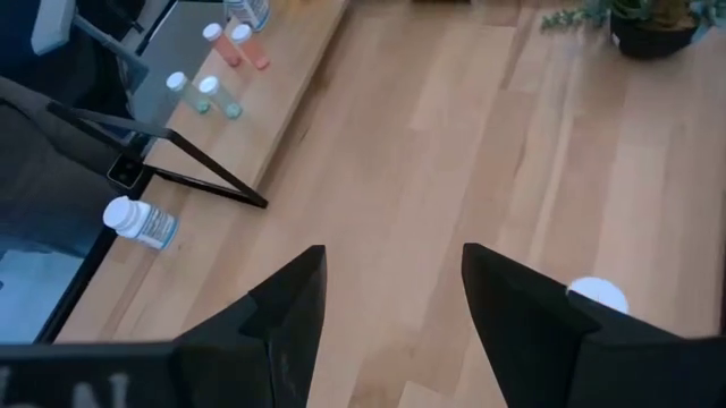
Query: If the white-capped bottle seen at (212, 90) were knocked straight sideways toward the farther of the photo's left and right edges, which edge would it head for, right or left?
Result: right
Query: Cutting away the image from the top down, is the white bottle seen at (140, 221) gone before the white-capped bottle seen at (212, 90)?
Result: no
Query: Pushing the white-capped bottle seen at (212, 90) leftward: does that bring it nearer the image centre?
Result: no
